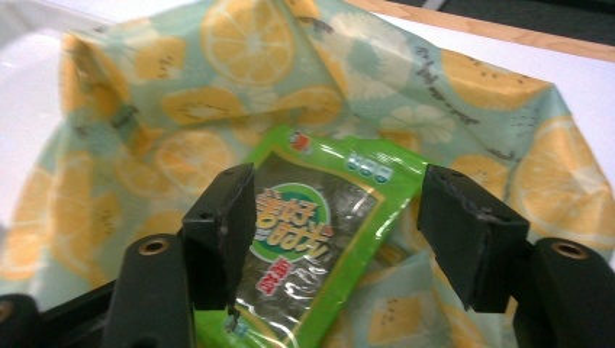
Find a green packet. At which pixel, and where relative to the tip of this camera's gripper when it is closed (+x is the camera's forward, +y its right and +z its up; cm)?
(319,218), offset (6.5, -0.2, -1.8)

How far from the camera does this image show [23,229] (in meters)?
0.130

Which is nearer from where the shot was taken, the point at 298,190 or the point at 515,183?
the point at 515,183

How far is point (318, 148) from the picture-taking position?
203 mm

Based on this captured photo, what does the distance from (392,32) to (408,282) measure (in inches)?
4.77

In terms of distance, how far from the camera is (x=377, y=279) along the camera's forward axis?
0.162 metres

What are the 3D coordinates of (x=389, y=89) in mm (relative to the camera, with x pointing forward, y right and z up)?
(155, 41, 42)

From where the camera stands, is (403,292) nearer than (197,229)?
No

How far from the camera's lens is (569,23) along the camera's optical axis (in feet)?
4.307

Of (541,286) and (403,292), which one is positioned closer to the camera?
(541,286)

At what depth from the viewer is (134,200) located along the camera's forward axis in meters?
0.181

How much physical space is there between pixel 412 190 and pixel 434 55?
7.1 cm

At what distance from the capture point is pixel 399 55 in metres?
0.142

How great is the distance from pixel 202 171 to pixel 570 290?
0.188 metres

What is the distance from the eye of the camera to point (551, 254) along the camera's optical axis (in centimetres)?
6.3

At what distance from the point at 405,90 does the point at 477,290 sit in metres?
0.104

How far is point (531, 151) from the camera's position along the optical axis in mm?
136

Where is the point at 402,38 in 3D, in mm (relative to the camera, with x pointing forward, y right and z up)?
(144, 44, 62)
